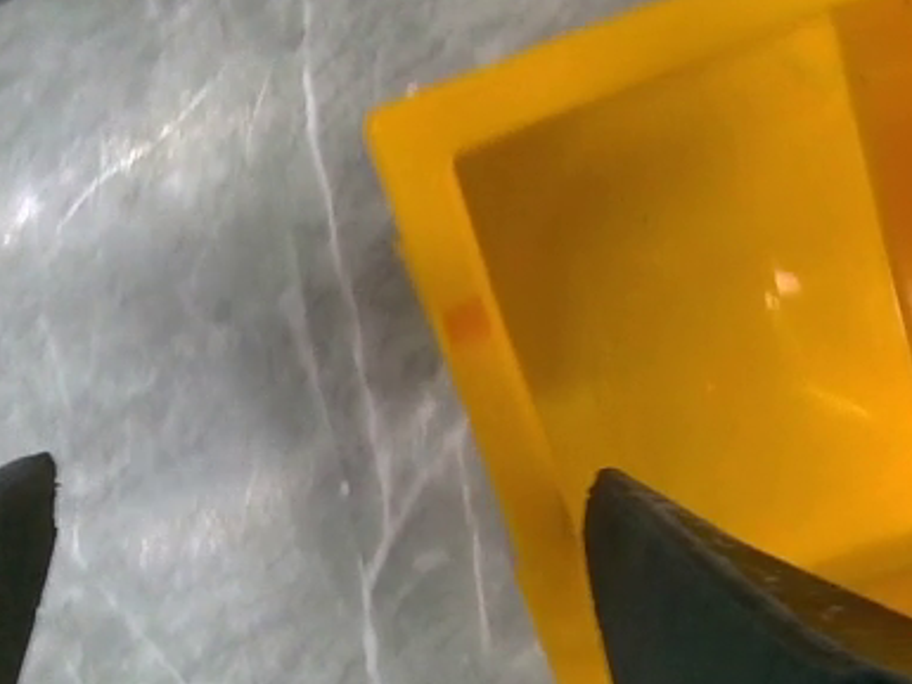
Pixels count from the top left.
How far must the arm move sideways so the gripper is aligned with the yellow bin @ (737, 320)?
right 0.097 m
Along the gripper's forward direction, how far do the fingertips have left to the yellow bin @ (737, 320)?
0.071 m
